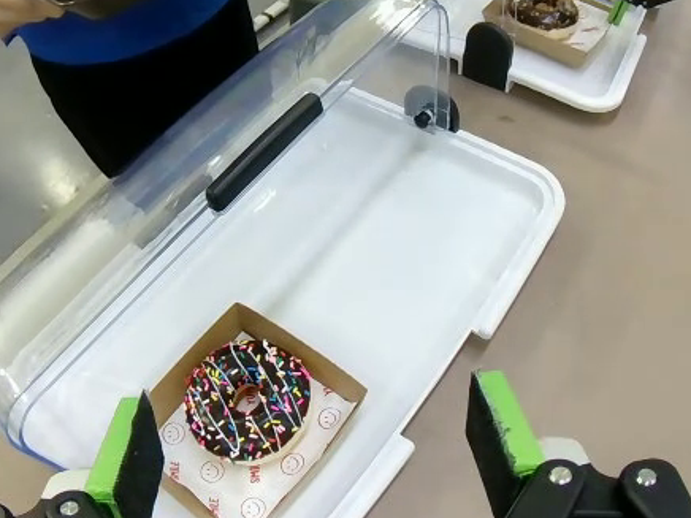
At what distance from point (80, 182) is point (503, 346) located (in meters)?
1.760

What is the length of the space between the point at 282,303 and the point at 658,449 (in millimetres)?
333

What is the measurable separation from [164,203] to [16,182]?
6.298 ft

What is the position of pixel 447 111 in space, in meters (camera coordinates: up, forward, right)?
(0.134, 0.511, 0.095)

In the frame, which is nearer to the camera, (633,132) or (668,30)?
(633,132)

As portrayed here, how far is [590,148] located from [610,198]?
0.067 meters

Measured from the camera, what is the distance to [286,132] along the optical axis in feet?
1.050

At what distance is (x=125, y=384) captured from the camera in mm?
445

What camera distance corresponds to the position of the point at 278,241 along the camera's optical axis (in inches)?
20.24

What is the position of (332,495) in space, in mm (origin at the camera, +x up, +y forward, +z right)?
(-169, 388, -7)

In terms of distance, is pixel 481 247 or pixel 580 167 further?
pixel 580 167

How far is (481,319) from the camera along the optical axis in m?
0.434

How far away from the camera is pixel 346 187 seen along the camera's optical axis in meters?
0.542

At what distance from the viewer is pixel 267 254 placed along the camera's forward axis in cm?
50.6

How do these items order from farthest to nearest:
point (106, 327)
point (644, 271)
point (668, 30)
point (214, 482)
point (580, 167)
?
point (668, 30)
point (580, 167)
point (644, 271)
point (214, 482)
point (106, 327)

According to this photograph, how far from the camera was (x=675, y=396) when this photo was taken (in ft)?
1.344

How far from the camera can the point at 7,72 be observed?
2265mm

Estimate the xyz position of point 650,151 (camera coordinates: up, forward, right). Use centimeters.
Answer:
(10.9, 54.7, 32.8)

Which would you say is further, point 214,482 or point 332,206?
point 332,206

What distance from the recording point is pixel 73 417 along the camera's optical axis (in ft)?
1.402

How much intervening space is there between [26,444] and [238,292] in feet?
0.813

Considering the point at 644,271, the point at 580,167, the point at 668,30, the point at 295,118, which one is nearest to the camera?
the point at 295,118

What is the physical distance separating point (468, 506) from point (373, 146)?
350 mm
